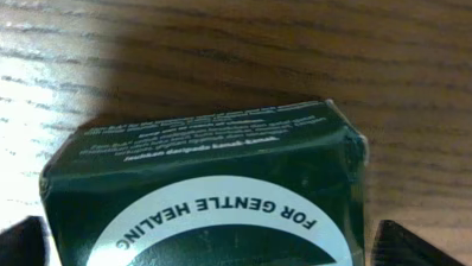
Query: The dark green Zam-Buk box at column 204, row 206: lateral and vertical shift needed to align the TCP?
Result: left 0.1 cm, then up 2.7 cm
